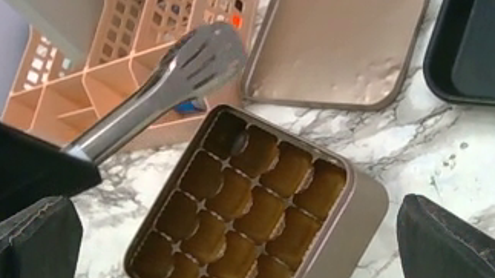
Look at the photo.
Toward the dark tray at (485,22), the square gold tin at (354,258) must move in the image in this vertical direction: up.
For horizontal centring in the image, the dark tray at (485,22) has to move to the left.
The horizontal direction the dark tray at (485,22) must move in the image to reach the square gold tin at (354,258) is left.
